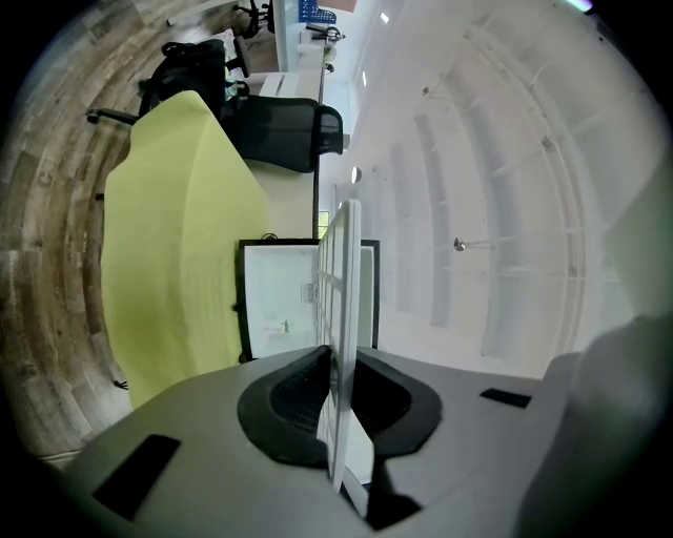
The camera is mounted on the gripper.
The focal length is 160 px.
depth from camera for the shelf at (344, 306)
Measure in cm. Digits only.
9
Taking 3cm as the threshold, is the surface at (396, 372) beyond it from the camera? Yes or no?
Yes.
Is the surface at (304, 141) more distant from the camera than 29cm? Yes or no?
Yes.
When you look at this picture and think about how far things are from the camera, which would you say is nearer, the surface at (477, 274) or the surface at (411, 183)?
surface at (477, 274)
